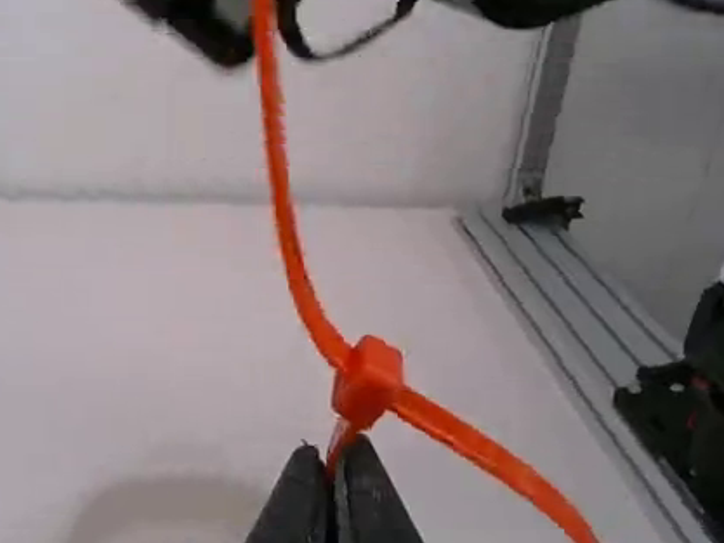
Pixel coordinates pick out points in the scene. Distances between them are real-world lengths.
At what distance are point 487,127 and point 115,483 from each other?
2.223 feet

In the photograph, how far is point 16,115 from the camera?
82.6cm

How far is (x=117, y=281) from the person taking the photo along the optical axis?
72.3 cm

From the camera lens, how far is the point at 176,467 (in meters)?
0.51

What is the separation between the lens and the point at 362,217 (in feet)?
3.08

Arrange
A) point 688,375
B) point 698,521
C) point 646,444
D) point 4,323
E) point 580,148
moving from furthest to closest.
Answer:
point 580,148
point 4,323
point 688,375
point 646,444
point 698,521

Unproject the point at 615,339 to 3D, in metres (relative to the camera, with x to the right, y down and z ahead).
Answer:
(0.248, 0.066, 0.681)

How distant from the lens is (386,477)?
0.268 ft

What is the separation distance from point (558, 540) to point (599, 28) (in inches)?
25.93

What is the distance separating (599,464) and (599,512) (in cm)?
5.3

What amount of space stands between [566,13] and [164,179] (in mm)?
759

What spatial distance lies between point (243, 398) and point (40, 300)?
0.836 feet

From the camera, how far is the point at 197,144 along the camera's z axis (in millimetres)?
892

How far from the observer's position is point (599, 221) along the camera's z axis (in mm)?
1033

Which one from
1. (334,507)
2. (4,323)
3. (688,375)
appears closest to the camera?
(334,507)

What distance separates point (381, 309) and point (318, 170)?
285mm

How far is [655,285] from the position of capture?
44.18 inches

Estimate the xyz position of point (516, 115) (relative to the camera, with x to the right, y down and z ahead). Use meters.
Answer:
(0.215, -0.219, 0.946)

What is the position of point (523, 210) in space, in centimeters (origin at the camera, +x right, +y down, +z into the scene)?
(20.7, -7.9, 88.2)

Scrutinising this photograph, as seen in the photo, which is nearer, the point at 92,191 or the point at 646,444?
the point at 646,444

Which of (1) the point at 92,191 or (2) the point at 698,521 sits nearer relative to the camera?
(2) the point at 698,521

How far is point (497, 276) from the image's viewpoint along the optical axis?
80.8 cm

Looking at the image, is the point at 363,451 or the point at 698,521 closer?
the point at 363,451
